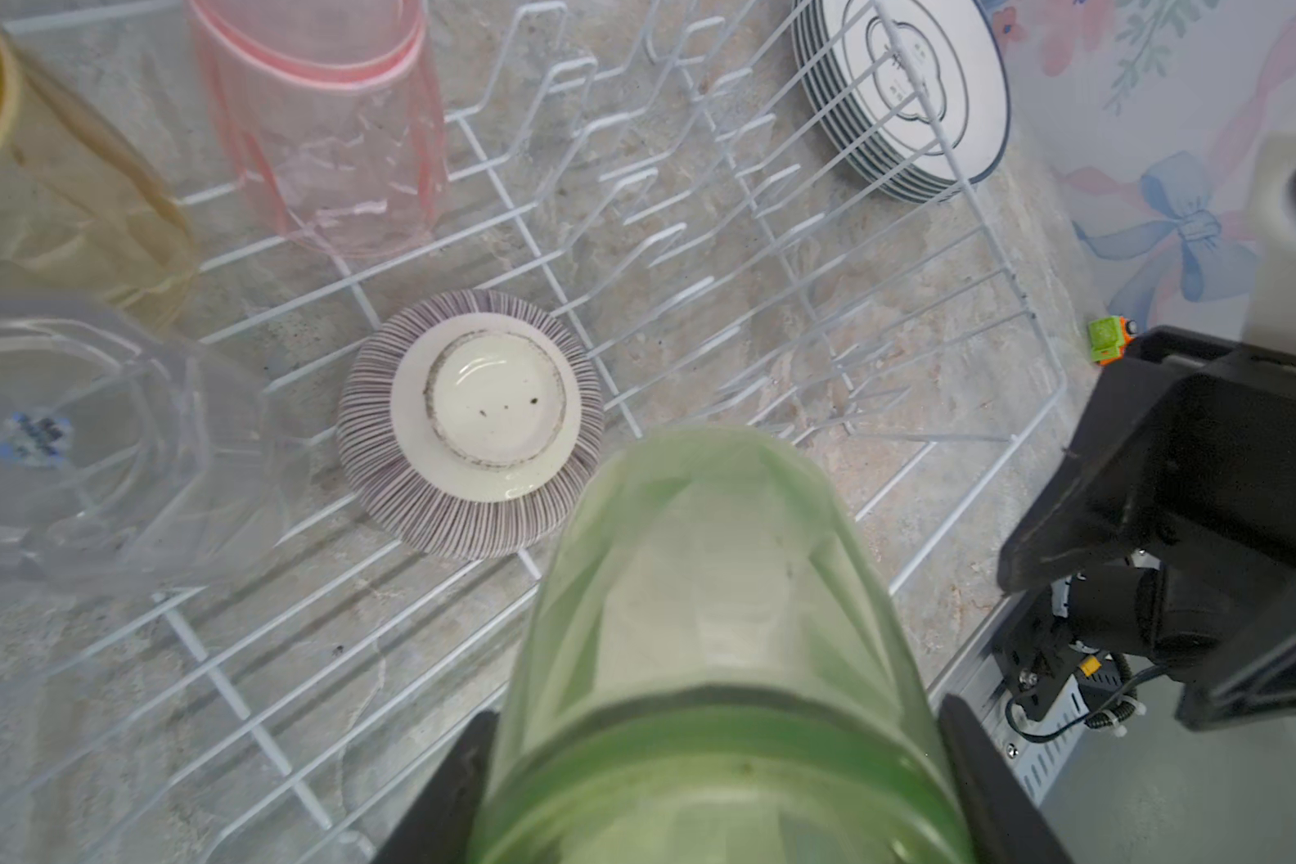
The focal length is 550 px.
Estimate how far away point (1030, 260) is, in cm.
52.7
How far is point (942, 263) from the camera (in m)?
0.466
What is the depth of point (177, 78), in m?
0.243
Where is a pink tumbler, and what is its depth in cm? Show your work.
Position in the image: (304, 4)
Edge pixels: (209, 101), (431, 62)
Apparent size = sqrt((431 - 209)**2 + (101 - 62)**2) = 225 px
True size ~ 7.1 cm
Depth = focal length * true size / apparent size = 550 * 7.1 / 225 = 17.4 cm
